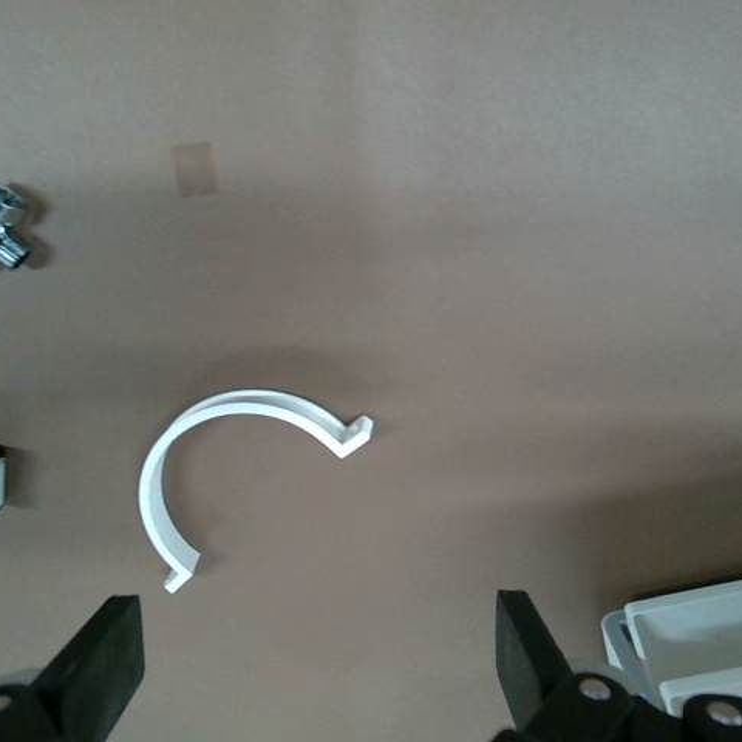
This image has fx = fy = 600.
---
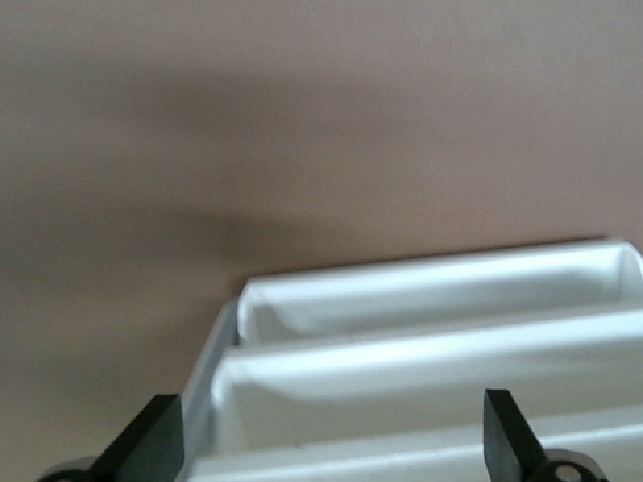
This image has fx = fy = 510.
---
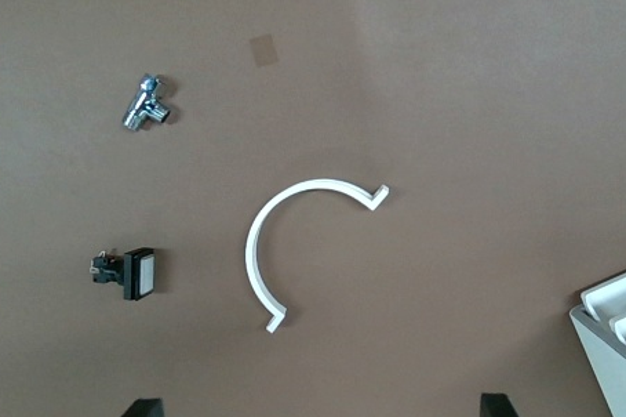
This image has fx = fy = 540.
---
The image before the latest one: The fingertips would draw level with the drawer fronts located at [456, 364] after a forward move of 11 cm.
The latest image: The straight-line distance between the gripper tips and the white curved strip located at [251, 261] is 42 cm.
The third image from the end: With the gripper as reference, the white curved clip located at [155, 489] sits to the left.
